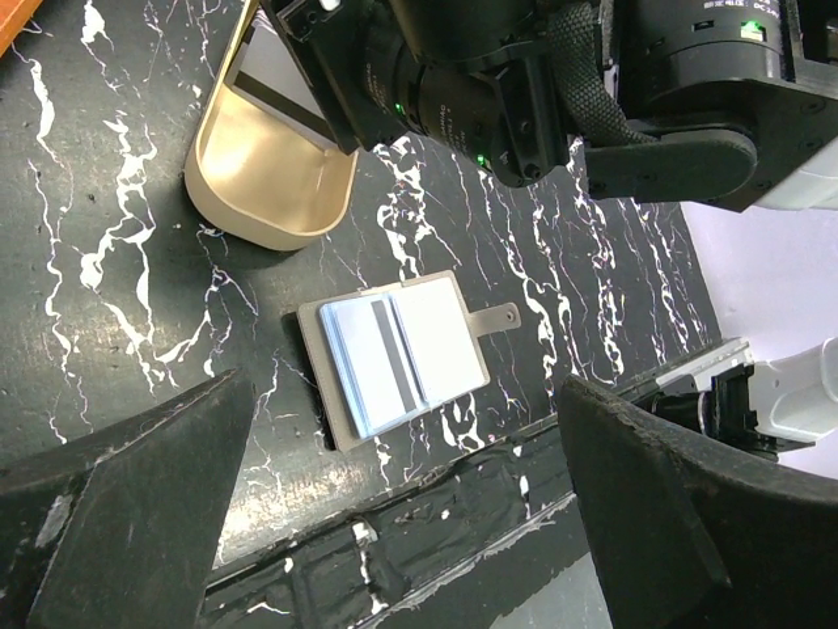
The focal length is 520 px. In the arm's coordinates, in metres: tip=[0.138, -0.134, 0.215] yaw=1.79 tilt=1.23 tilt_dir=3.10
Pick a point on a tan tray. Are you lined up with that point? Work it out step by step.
Tan tray: at (259, 182)
Going straight down, the gripper lands at: (209, 423)
Offset right in the picture: about 0.014 m
Offset up in the picture: about 0.165 m
Picture right, in the arm's axes = (cos(yaw), sin(yaw)) = (cos(1.79), sin(1.79)) = (-0.217, 0.976)
Picture up, in the arm's axes = (-sin(yaw), cos(yaw)) = (-0.976, -0.217)
Move = offset right * picture right + offset up * picture up = 0.014 * (-0.217, 0.976) + 0.165 * (-0.976, -0.217) = (-0.164, -0.022) m
New position = tip + move = (0.138, -0.134) + (-0.164, -0.022) = (-0.026, -0.156) m
Length of the move = sqrt((-0.164)^2 + (-0.022)^2) = 0.165 m
Lined up (within 0.02 m)? 0.165 >= 0.02, so no
